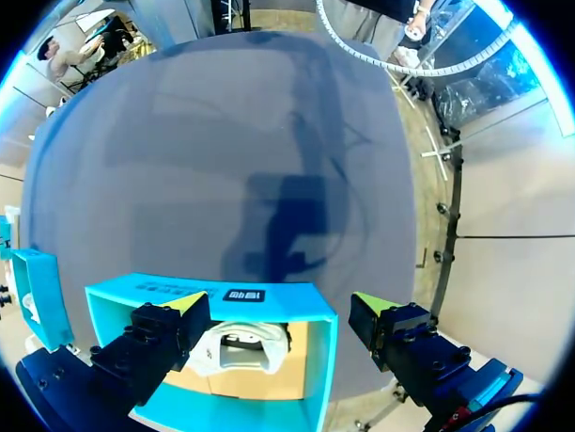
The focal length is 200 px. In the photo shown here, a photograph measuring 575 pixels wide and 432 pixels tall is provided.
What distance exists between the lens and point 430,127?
128.9cm

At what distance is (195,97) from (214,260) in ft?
1.142

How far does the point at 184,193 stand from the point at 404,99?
5.971 ft

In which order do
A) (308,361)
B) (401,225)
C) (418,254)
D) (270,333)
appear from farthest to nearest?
1. (418,254)
2. (401,225)
3. (308,361)
4. (270,333)

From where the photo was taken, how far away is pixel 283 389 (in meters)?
0.309

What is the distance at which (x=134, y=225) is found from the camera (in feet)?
1.043

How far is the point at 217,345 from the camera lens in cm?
21.1

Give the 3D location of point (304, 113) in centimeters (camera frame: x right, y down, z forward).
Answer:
(3.6, -20.6, 36.1)

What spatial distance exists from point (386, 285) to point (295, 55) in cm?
56.7

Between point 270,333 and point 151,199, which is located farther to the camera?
point 151,199

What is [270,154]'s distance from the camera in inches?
13.73

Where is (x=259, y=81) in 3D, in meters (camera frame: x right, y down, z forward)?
(-0.058, -0.295, 0.361)

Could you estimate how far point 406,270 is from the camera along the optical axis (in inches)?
13.89

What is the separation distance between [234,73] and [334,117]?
0.818ft

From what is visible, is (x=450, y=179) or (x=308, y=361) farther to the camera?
(x=450, y=179)

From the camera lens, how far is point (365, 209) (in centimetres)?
35.5

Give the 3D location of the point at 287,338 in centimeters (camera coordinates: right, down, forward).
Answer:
(0.2, 18.5, 26.1)

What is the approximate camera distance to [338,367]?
1.067ft

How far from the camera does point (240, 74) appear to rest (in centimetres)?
36.0

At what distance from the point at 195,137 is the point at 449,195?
1.781m

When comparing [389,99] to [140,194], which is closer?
[140,194]

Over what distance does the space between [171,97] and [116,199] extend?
0.264 metres

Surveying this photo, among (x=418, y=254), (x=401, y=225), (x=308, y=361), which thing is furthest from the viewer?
(x=418, y=254)
